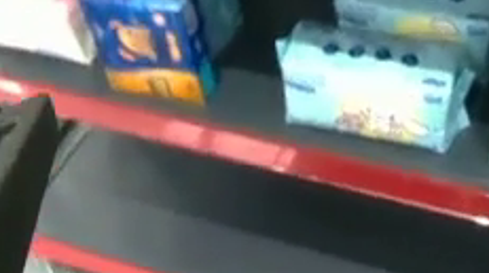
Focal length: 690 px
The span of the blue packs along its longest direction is 20.8 cm.
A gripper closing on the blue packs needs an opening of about 10.3 cm.
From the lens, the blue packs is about 75.6 cm away.
